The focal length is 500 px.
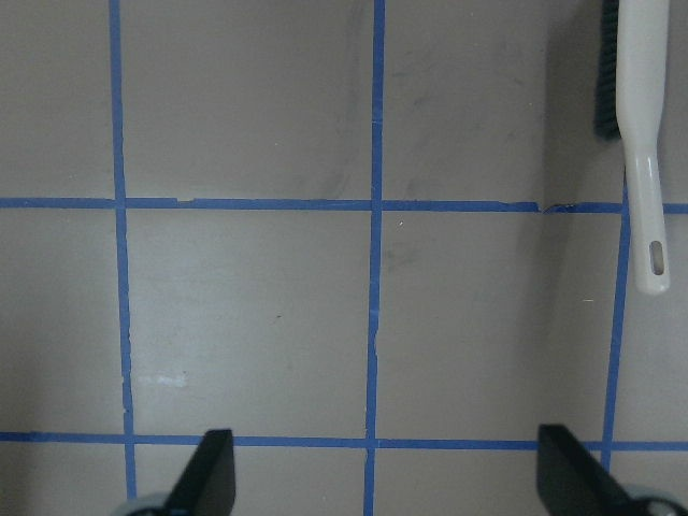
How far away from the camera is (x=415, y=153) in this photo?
0.46m

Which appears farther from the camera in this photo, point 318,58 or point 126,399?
point 126,399

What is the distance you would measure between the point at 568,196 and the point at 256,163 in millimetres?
293

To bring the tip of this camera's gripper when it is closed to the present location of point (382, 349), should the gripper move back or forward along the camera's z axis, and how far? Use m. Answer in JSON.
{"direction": "forward", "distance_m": 0.328}

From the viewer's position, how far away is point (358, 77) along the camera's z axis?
45.4 cm

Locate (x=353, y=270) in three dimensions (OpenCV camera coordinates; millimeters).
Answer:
(7, 10, 478)

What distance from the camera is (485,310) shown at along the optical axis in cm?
48.2

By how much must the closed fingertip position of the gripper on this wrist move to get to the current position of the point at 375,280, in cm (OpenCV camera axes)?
(1.7, -3.8, 31.9)

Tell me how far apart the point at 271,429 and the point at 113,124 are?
0.33 meters

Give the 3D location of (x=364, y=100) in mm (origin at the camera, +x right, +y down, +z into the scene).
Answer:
(18, -146, 457)

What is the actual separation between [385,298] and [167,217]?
0.22 m

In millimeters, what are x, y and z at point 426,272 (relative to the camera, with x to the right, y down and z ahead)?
(77, 12, 478)

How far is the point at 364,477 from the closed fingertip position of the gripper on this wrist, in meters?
0.38

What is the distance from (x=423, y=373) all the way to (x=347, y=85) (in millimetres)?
283

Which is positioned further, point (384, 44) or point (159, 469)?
point (159, 469)

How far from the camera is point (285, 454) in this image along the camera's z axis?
50.4 cm

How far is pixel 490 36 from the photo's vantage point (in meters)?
0.45

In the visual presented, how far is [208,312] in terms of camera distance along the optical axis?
1.592 feet

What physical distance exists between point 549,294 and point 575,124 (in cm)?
16.0

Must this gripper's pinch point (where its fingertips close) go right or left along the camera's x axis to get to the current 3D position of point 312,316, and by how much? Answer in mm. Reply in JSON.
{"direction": "left", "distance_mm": 44}

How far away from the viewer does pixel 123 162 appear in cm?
46.7

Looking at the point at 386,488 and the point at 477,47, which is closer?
the point at 477,47

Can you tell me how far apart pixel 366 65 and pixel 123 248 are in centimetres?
28.6

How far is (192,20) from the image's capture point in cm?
44.9

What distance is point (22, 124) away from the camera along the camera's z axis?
1.517 feet
